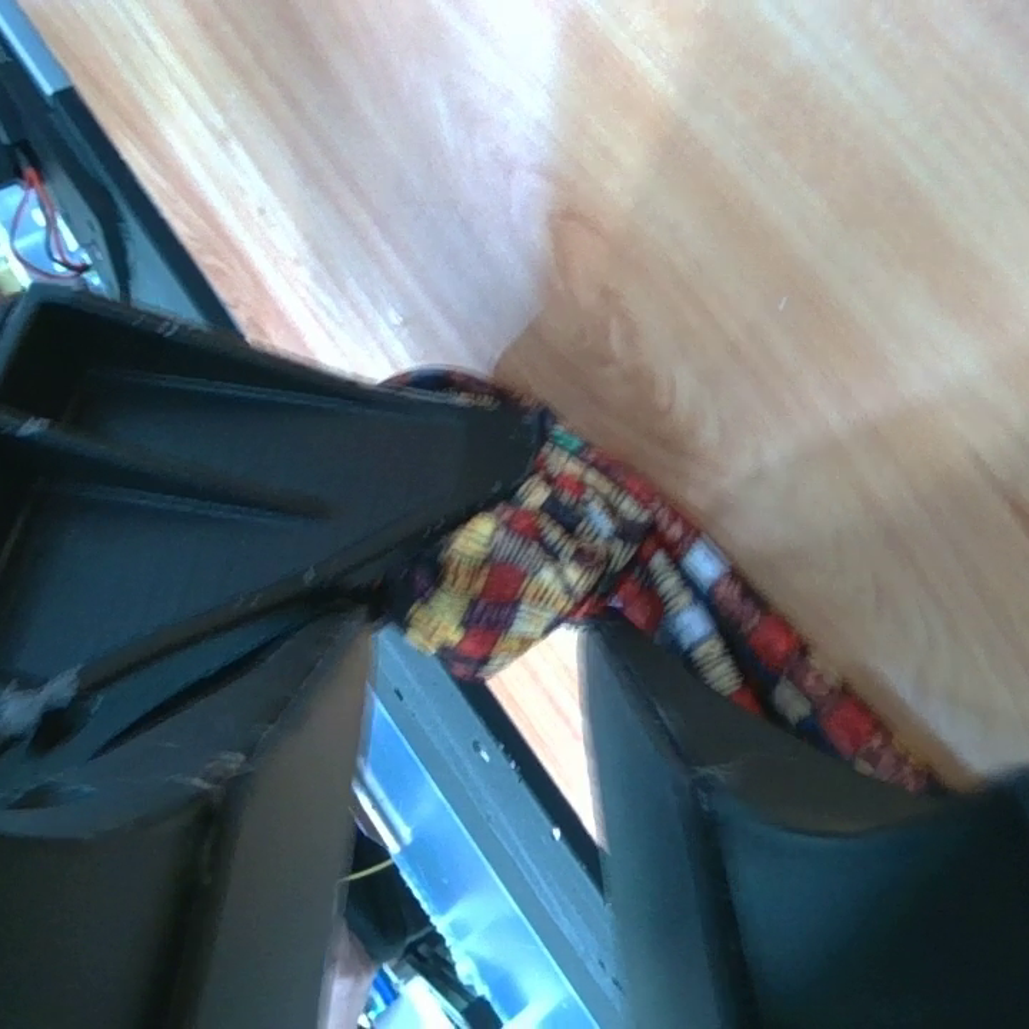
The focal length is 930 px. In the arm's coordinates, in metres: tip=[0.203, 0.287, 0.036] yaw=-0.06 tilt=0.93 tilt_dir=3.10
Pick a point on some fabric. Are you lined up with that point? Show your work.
Fabric: at (583, 548)
Going straight down, the gripper lands at: (597, 535)
Offset right in the picture ≈ 0.008 m
Offset up in the picture ≈ 0.015 m
Picture right, in the arm's axes = (cos(yaw), sin(yaw)) = (cos(-0.06), sin(-0.06)) = (0.998, -0.060)
Picture up, in the arm's axes = (-sin(yaw), cos(yaw)) = (0.060, 0.998)
Move = offset right × picture right + offset up × picture up = 0.008 × (0.998, -0.060) + 0.015 × (0.060, 0.998) = (0.009, 0.014) m
Goal = tip + move = (0.203, 0.287) + (0.009, 0.014) = (0.212, 0.301) m
Length of the move = √(0.009² + 0.014²) = 0.017 m
Lined up (within 0.02 m)? 0.017 < 0.02, so yes
